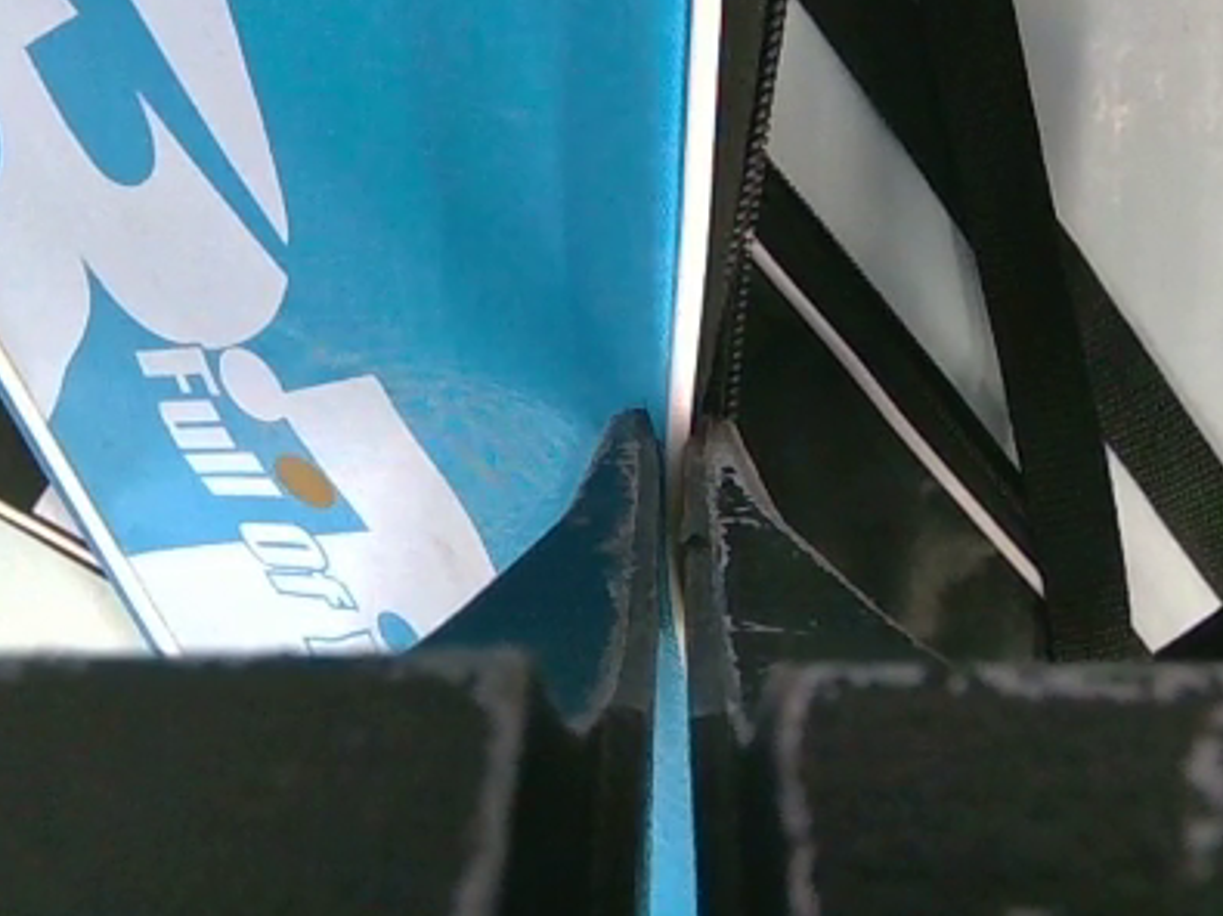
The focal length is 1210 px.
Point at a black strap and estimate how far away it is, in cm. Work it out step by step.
Pixel: (1060, 478)
Endpoints: (943, 110), (1028, 94)
Apparent size = √((1028 − 943)² + (110 − 94)²) = 86 px
Real size ≈ 1.8 cm
Distance from the camera = focal length × real size ÷ apparent size = 1210 × 1.8 ÷ 86 = 25.3 cm
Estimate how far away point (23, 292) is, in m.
0.216
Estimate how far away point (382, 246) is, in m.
0.181
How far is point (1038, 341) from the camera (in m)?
0.270
